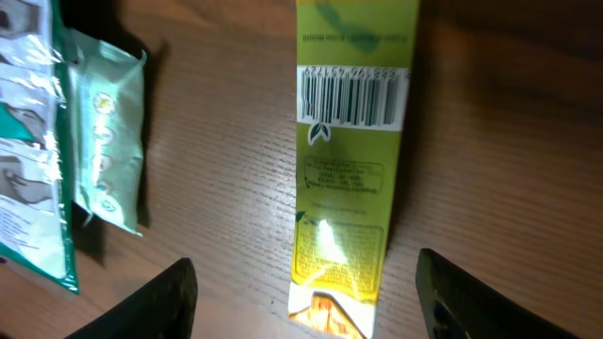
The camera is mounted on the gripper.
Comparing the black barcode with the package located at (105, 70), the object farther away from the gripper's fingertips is the package.
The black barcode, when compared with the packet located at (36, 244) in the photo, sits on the right.
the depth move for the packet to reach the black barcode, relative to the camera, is closer
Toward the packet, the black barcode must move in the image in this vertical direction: down.
